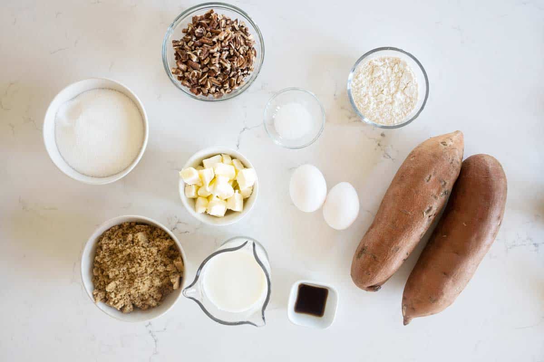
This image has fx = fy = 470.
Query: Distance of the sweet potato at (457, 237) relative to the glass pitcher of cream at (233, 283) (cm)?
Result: approximately 26.2 cm
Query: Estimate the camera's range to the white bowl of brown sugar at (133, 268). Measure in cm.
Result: approximately 52.1 cm
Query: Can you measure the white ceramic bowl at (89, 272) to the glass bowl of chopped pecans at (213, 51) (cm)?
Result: approximately 28.7 cm
